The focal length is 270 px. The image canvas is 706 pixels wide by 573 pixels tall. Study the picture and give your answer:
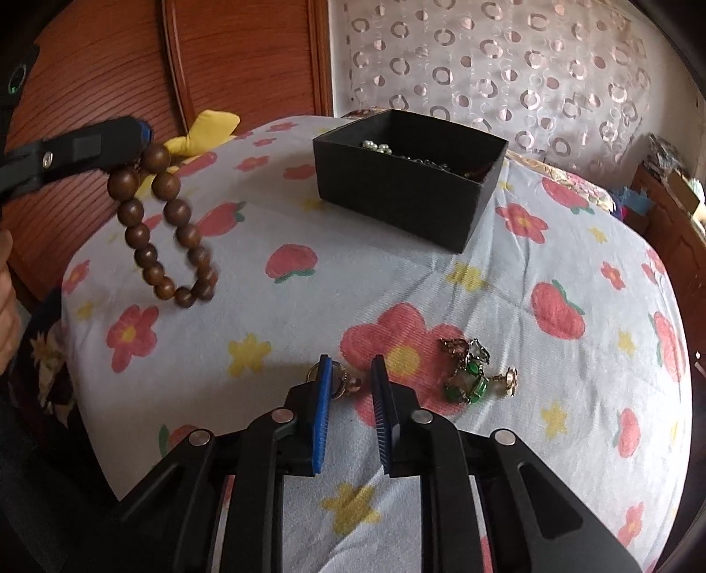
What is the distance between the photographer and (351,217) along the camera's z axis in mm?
206

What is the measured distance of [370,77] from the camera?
1601 mm

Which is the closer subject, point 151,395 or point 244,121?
point 151,395

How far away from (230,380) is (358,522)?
0.093 m

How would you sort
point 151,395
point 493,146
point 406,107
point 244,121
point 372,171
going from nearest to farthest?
point 151,395
point 372,171
point 493,146
point 244,121
point 406,107

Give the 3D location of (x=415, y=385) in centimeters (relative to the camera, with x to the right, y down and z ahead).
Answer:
(3.1, 4.2, 12.4)

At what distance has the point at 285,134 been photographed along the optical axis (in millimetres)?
354

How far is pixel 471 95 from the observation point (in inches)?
54.15

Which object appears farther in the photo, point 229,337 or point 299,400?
point 229,337

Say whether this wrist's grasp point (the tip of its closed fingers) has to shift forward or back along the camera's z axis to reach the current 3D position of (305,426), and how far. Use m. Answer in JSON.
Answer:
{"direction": "back", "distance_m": 0.053}

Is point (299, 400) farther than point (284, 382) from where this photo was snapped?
No

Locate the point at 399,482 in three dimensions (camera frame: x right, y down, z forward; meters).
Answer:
(0.021, 0.079, 0.096)

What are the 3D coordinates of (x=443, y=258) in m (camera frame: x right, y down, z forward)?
(0.062, -0.026, 0.175)

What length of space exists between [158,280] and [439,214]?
0.550 feet

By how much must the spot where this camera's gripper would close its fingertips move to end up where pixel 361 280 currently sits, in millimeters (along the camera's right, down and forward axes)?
(5, -47, 37)

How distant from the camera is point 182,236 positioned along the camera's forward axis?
102 millimetres

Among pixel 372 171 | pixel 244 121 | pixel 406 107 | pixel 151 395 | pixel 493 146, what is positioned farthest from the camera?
pixel 406 107

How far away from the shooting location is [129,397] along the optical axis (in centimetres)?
11.5

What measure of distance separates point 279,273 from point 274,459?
0.128 metres

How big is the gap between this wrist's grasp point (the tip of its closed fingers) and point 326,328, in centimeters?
3.0

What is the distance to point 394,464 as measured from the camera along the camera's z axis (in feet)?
0.213

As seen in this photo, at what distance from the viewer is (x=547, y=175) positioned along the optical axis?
856 mm

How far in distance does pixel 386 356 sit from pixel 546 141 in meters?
2.115

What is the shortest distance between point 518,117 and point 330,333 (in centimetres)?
207.8

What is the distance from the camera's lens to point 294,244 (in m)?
0.188

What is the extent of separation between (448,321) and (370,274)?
0.056 metres

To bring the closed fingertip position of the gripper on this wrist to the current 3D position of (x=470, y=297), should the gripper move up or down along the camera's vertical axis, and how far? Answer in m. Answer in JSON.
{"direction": "up", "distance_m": 0.037}
